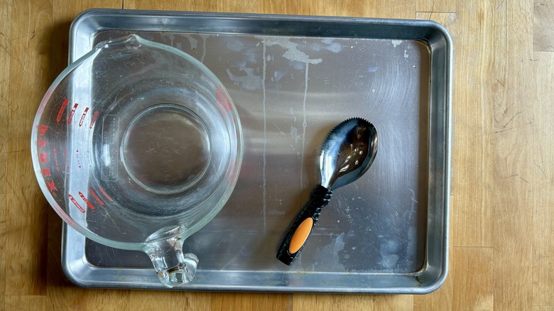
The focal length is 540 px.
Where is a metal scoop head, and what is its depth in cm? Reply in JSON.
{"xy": [347, 153], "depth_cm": 61.5}
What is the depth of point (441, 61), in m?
0.62
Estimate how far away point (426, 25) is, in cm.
61.1
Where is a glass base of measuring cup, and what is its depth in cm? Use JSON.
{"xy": [166, 148], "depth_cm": 61.0}
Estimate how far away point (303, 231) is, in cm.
60.2
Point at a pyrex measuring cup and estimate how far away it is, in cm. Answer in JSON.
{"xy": [138, 150], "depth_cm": 61.2}
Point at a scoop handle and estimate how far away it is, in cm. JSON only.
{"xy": [303, 225], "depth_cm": 60.3}
